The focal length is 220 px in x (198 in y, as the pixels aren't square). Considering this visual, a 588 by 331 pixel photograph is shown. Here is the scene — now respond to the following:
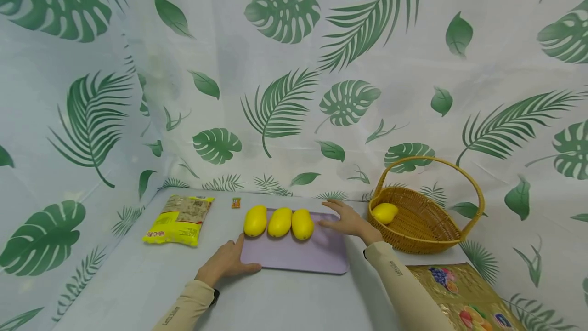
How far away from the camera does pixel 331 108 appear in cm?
56.8

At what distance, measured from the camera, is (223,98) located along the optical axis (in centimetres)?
58.4

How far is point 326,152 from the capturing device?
670 millimetres

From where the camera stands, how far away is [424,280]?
21.78 inches

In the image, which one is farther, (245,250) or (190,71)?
(245,250)

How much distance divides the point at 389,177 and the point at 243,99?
56.8cm

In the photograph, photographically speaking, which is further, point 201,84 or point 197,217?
point 197,217

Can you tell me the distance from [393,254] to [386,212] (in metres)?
0.29

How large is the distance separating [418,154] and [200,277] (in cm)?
67.1

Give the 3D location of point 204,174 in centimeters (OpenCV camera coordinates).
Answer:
(-27.3, 3.4, 75.3)

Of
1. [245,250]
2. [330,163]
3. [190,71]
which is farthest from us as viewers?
[330,163]

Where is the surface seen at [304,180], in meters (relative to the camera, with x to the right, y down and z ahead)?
(0.066, 0.058, 0.767)

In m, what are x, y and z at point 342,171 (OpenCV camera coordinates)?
(0.189, 0.021, 0.727)

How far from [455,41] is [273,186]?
0.63m

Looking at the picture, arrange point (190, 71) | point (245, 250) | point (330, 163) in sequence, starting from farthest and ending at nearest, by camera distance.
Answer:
point (330, 163), point (245, 250), point (190, 71)

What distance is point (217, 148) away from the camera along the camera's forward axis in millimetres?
694

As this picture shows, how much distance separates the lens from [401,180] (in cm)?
77.9

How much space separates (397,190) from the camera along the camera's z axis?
80.0 cm

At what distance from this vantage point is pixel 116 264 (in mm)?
557

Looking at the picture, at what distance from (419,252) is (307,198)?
38.4cm

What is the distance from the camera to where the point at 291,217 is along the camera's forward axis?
688mm

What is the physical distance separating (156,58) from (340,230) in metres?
0.63
